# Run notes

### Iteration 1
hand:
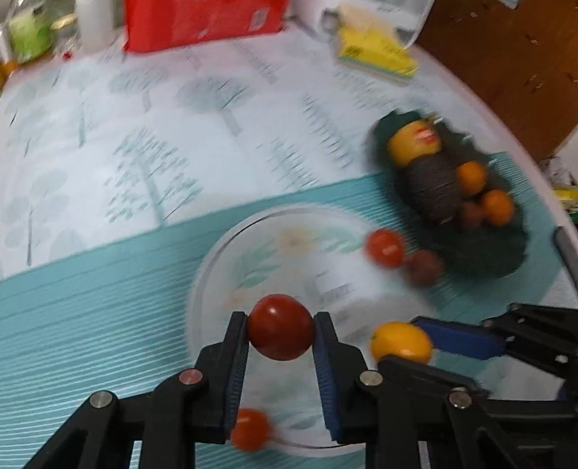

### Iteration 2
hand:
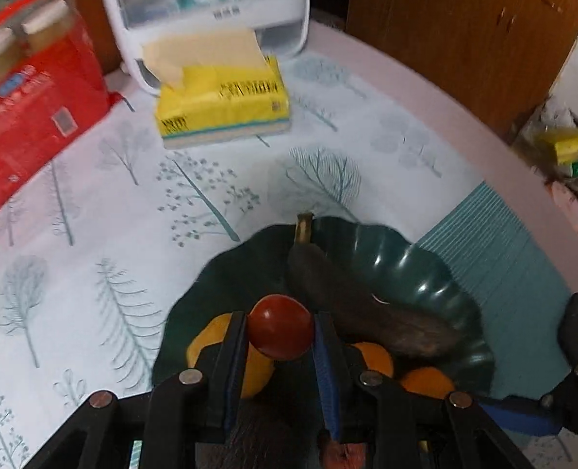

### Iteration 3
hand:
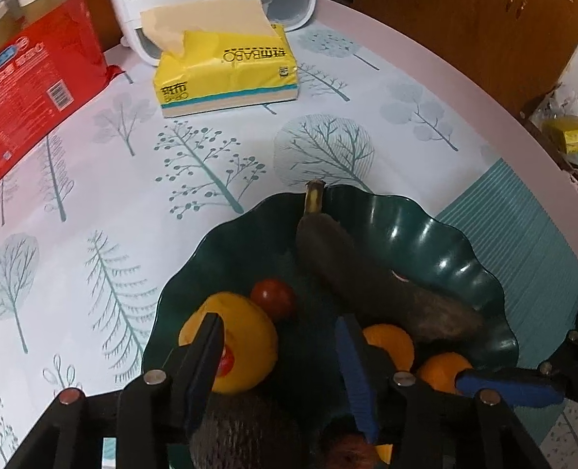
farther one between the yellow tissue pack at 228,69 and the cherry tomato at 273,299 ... The yellow tissue pack.
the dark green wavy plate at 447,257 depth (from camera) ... 0.186 m.
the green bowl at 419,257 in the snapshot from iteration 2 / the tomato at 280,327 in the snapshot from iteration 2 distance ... 0.147 m.
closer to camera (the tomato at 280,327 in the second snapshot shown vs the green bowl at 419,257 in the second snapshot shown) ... The tomato.
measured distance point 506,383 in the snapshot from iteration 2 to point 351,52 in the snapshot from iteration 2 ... 0.492 m.
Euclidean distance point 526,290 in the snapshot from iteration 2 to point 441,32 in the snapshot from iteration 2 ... 1.663 m.
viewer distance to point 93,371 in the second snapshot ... 0.183 m.
